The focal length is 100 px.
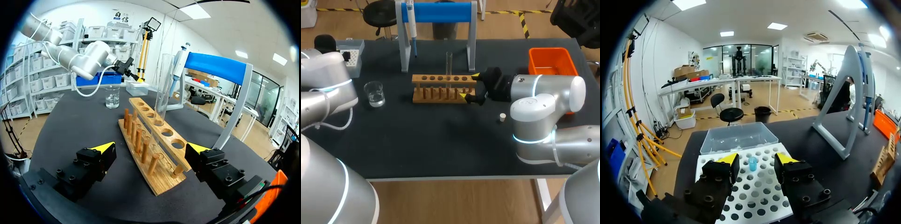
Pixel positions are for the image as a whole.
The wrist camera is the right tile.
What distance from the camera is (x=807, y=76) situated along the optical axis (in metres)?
2.860

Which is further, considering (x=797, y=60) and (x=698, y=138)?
(x=797, y=60)

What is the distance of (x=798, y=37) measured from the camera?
3130 millimetres

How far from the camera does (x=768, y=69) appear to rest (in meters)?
5.376

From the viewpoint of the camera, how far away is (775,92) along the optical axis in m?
3.452

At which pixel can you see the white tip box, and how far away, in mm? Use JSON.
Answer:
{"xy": [756, 186], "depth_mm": 87}

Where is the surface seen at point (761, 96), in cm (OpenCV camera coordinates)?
(16.2, -64.0, 305.9)

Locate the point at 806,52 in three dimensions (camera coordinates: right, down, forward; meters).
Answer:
(2.538, -3.266, 3.726)

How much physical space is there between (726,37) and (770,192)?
555.4 cm

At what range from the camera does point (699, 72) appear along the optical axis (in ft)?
7.281

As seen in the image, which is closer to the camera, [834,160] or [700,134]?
[834,160]

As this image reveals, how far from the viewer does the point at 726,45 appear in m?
4.208

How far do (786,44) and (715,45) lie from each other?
366.3 centimetres

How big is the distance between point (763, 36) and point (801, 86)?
3136 mm

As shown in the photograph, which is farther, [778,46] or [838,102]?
[778,46]

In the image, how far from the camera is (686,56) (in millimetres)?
2375

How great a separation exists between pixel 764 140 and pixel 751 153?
9.3cm

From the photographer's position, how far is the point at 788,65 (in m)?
3.958
